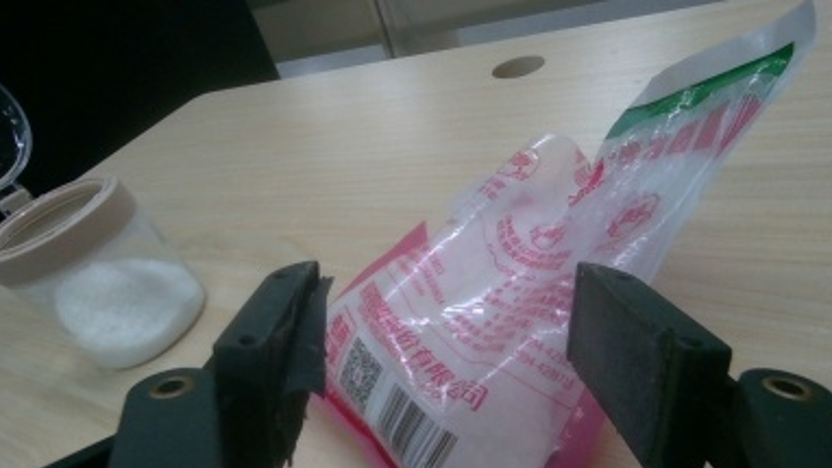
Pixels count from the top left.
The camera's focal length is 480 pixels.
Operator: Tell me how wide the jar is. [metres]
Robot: 0.069
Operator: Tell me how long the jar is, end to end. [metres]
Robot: 0.115
